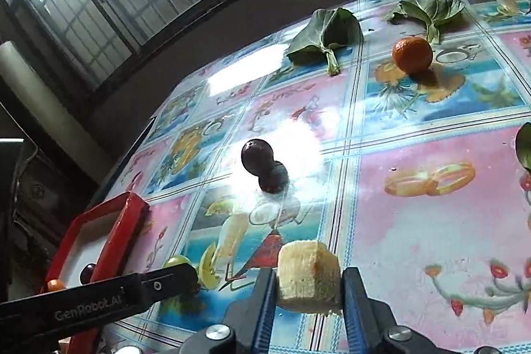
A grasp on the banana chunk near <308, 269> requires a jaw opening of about 2.3 centimeters.
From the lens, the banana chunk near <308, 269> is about 10.7 centimeters away.
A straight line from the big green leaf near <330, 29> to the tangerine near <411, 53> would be 17.3 centimeters long.
